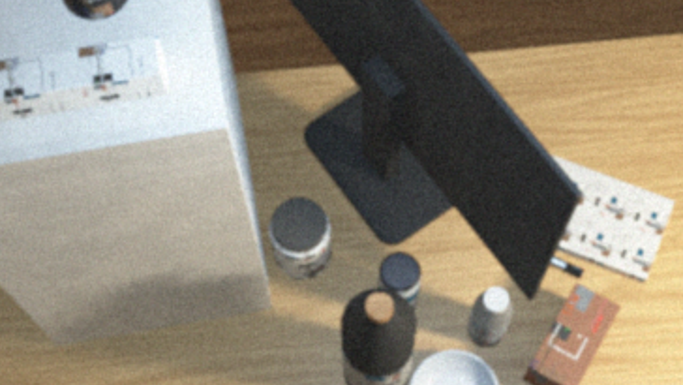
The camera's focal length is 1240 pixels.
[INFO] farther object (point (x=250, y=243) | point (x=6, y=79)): point (x=250, y=243)
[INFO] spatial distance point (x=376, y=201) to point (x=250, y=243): 0.34 m
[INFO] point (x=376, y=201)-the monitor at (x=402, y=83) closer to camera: the monitor at (x=402, y=83)
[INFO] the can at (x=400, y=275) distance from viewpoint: 1.54 m
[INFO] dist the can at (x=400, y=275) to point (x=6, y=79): 0.62 m
